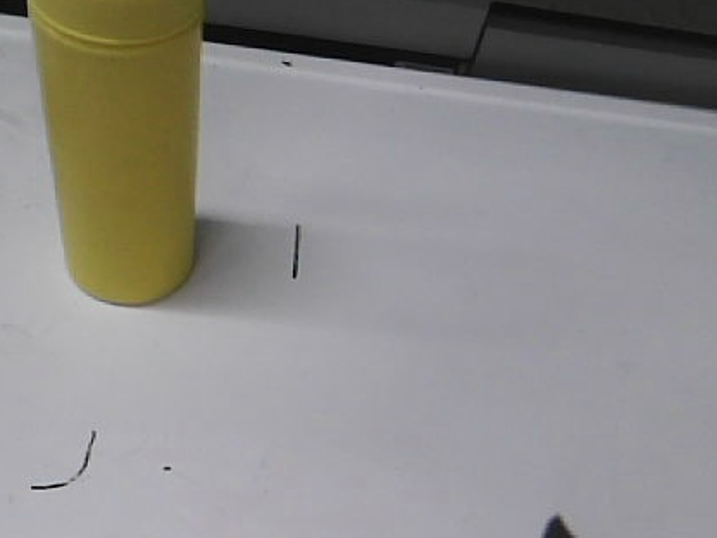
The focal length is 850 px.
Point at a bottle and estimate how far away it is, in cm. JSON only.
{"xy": [121, 138], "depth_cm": 32.7}
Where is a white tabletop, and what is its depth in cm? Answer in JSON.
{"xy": [64, 475], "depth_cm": 36.1}
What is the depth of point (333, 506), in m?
0.37
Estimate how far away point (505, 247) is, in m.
0.47
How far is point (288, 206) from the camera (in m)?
0.47
